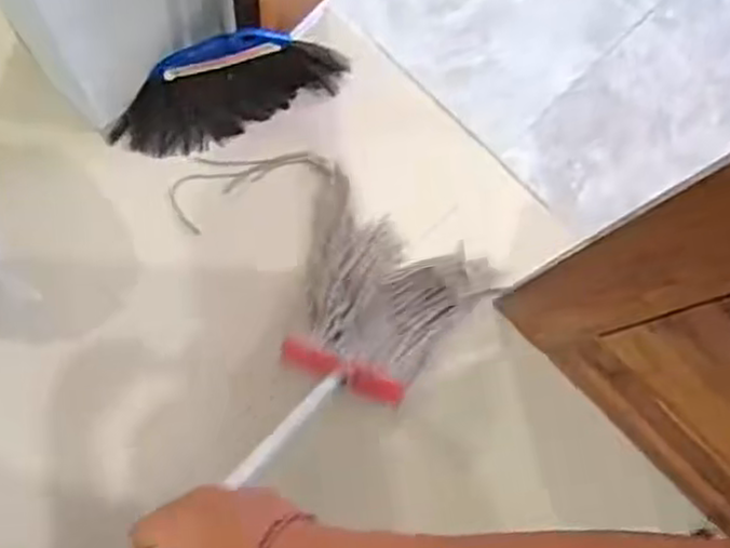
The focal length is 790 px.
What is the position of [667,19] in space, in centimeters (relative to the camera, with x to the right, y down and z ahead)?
(45.4, -39.0, 135.8)

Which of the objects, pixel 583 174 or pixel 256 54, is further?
pixel 583 174

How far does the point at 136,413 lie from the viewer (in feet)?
3.909

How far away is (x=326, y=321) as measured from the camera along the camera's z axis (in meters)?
1.209

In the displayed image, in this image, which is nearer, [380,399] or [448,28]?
[380,399]

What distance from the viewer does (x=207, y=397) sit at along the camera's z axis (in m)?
1.210

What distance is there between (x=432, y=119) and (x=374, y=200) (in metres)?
0.155

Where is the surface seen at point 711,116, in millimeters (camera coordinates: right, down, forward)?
(511, -235, 1334)

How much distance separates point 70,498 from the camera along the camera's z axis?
1.146 meters

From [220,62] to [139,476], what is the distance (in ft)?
2.149

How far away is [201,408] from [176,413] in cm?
4.1

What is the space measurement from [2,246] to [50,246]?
7.6 cm

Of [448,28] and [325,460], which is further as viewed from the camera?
[448,28]

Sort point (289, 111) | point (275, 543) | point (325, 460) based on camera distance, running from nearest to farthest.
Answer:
point (275, 543)
point (325, 460)
point (289, 111)

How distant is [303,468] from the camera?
3.750 feet

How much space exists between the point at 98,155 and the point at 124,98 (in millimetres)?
106

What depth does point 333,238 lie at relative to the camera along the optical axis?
1221mm

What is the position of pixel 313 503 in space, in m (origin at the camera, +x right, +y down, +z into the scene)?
(-0.079, 0.336, 1.136)

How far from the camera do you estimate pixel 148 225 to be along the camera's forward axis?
1.228 m

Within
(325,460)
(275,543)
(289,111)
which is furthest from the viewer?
(289,111)

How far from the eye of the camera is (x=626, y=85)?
4.462ft

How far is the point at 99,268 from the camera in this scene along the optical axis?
4.028ft

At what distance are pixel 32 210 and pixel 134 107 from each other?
9.21 inches
